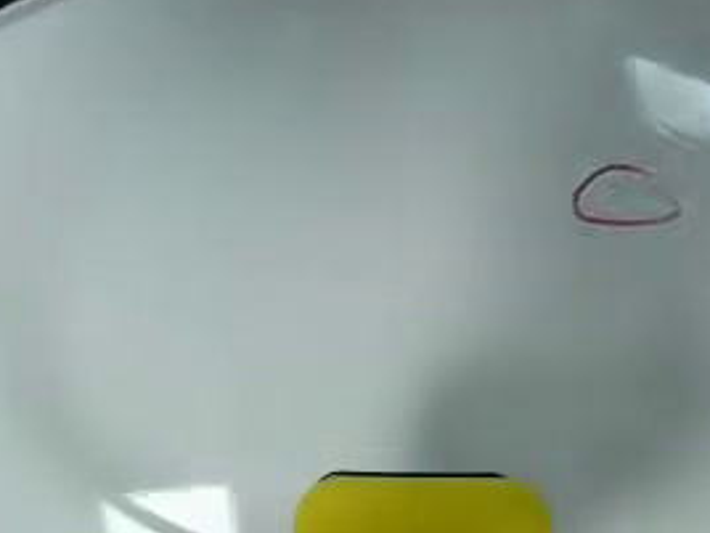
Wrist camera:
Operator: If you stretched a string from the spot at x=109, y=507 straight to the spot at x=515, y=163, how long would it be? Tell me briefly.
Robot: The spot at x=109, y=507 and the spot at x=515, y=163 are 191 mm apart.
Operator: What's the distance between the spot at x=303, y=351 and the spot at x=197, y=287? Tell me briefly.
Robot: A string stretched from the spot at x=303, y=351 to the spot at x=197, y=287 would measure 44 mm.
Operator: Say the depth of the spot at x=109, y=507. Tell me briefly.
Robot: Relative to the camera, the spot at x=109, y=507 sits at a depth of 176 mm.
